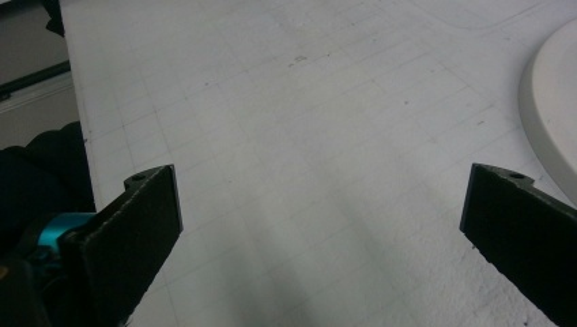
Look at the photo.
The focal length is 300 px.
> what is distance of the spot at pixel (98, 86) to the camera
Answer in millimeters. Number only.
229
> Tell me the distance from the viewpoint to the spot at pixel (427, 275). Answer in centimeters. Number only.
13.6
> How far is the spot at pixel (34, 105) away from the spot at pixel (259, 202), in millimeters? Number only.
1214
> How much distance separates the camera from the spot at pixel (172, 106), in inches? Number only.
8.2
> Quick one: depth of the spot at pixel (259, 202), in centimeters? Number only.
16.4
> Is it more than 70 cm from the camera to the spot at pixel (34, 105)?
yes
